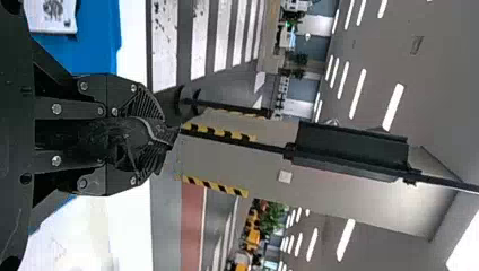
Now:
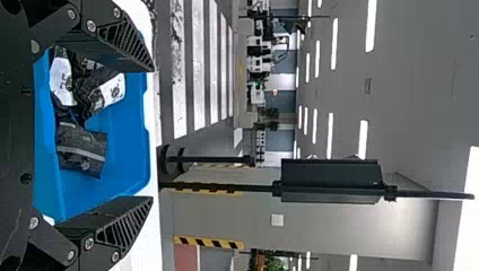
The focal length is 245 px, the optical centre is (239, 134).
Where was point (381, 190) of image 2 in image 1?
[403, 171]
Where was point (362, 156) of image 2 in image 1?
[388, 122]
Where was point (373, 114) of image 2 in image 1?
[413, 79]
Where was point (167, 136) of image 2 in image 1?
[183, 76]
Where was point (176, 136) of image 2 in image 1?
[193, 76]
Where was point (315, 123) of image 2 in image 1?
[344, 77]
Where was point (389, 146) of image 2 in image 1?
[421, 117]
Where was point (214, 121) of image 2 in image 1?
[236, 63]
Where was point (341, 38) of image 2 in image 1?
out of view
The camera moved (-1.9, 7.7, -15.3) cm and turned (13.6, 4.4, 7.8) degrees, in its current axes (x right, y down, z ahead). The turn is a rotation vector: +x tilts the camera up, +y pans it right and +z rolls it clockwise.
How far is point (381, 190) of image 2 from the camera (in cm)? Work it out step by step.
Same point in image 1: (403, 171)
Lens distortion: small
Corrected for the turn = (403, 171) rotated by (-13.6, -4.4, -7.8) degrees = (392, 208)
Shift in y = 208 - 190 = 18 px
Pixels from centre = 208 - 134 = 74 px
Depth = (focal length × move down - pixels from centre × move ahead) / shift = (245 × 7.7 - 74 × (-15.3)) / 18 = (1886.5 - (-1132.2)) / 18 = 3018.7 / 18 = 167.7 cm
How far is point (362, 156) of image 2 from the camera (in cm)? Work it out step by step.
Same point in image 1: (388, 122)
Lens distortion: small
Corrected for the turn = (388, 122) rotated by (-13.6, -4.4, -7.8) degrees = (365, 161)
Shift in y = 161 - 156 = 5 px, too small to triangulate
Estimated depth ≈ 432.6 cm
